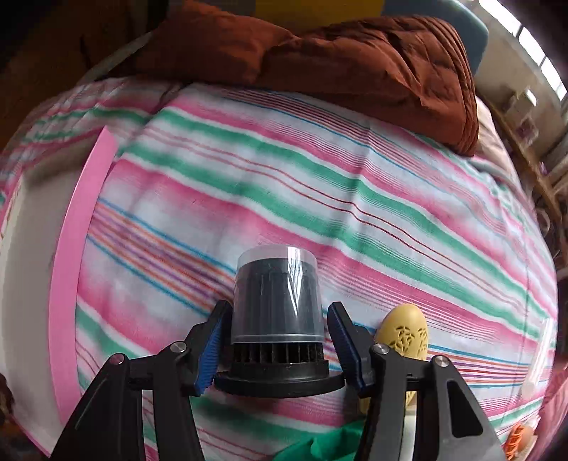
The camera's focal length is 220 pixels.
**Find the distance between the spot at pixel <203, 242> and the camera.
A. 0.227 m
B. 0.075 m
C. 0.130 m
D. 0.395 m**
C

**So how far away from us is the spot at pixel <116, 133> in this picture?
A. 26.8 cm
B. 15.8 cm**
B

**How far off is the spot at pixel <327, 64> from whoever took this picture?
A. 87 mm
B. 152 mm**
B

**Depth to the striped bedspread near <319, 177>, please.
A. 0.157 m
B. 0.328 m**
A

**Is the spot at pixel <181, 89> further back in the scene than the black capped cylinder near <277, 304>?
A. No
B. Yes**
B

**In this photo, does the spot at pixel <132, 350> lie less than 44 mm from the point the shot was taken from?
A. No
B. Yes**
A

